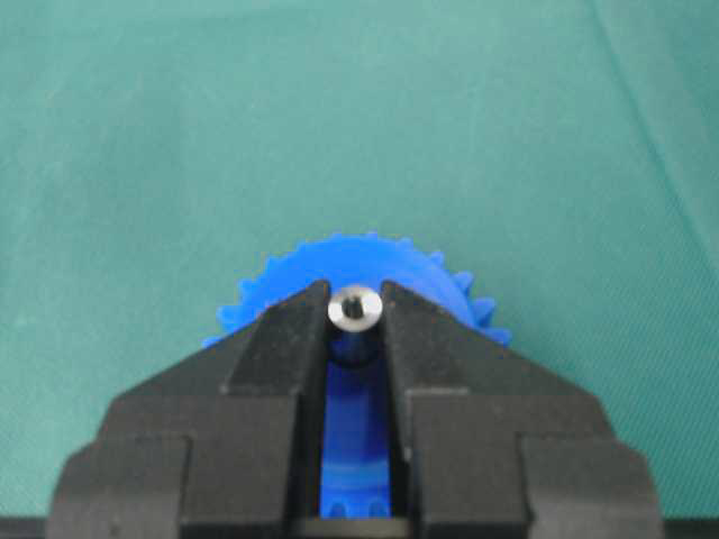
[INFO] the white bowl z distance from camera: not in view
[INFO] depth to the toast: no toast in view
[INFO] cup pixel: no cup visible
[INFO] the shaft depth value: 14 cm
